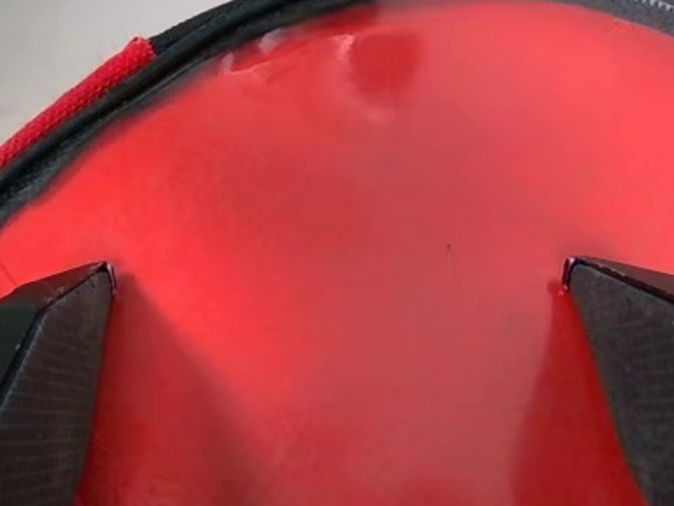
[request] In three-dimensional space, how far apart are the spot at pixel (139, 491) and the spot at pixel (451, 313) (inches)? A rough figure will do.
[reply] I get 2 inches.
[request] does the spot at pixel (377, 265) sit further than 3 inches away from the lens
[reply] Yes.
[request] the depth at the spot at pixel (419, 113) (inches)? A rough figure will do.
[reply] 4 inches.
